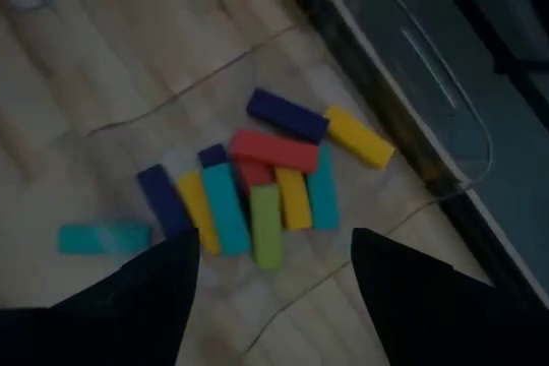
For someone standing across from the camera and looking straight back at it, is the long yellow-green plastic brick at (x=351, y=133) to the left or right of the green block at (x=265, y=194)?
Left
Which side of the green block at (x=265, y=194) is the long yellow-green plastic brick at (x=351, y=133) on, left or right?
Right
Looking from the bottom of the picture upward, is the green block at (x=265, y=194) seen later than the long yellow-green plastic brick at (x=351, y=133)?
No
